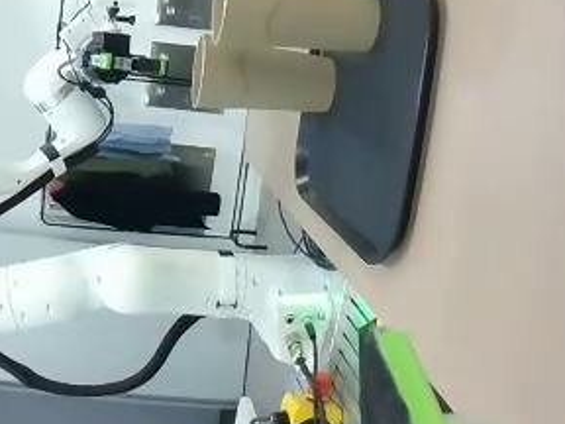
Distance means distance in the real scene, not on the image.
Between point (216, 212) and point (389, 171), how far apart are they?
3844 mm

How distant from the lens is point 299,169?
889 millimetres

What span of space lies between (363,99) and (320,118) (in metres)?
0.141

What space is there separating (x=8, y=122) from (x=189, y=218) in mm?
1277

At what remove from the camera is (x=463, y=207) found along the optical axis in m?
0.512

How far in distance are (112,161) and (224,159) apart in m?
0.705

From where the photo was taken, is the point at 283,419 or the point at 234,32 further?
the point at 283,419

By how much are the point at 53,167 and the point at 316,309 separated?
0.530m

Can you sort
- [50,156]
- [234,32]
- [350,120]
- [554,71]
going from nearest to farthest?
[554,71], [234,32], [350,120], [50,156]

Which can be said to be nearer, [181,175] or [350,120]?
[350,120]

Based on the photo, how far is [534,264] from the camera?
421 mm

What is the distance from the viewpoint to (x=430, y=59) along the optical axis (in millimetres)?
562

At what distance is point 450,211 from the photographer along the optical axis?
531mm

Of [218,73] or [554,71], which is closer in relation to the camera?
[554,71]

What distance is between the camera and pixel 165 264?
1.084m

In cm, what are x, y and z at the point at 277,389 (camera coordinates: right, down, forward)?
(-1.0, 99.7, 393.6)

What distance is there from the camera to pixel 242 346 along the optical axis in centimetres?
471.4

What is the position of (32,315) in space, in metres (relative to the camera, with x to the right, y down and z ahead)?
(-0.383, 0.165, 1.052)

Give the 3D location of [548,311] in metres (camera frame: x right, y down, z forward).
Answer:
(0.158, 0.060, 0.401)

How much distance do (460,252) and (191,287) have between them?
2.157 ft

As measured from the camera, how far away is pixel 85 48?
1085 millimetres

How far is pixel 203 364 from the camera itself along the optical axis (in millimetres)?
4679

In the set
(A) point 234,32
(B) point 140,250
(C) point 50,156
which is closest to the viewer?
(A) point 234,32
